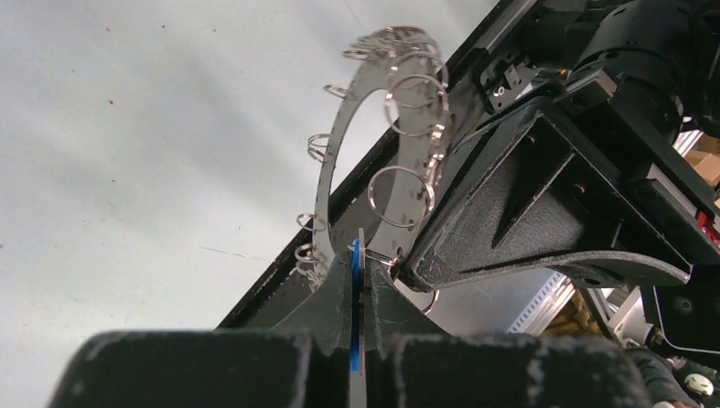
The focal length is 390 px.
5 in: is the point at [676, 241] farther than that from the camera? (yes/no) Yes
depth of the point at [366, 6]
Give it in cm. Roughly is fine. Somewhere near 37 cm.
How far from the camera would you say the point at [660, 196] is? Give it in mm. 150 mm from the camera.
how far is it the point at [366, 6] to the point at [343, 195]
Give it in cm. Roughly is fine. Around 19 cm.
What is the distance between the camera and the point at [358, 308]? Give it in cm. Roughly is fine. The depth is 9 cm.
